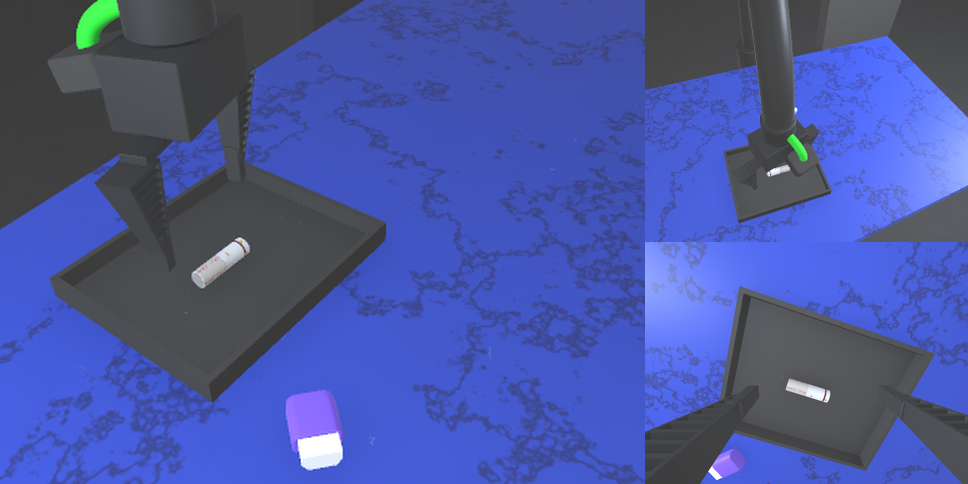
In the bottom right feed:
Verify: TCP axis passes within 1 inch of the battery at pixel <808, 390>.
Yes
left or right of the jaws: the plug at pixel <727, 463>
It's left for the plug at pixel <727, 463>.
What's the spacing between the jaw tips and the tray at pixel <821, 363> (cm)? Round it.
Distance is 4 centimetres.
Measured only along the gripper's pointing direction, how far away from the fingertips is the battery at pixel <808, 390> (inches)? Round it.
Around 1 inch to go.
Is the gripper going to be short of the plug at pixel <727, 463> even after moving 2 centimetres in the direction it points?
Yes
